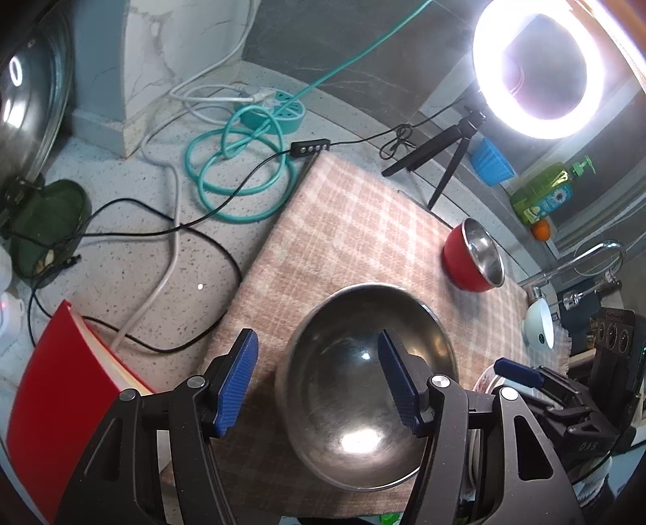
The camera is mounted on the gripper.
From the lens, the small tripod at (452, 167) is about 35.1 centimetres away.
The depth at the checked cloth at (343, 226) is 27.5 centimetres.
The depth of the steel bowl at (365, 384) is 17.9 centimetres.
Point (268, 296) sits 20.8 centimetres from the camera.
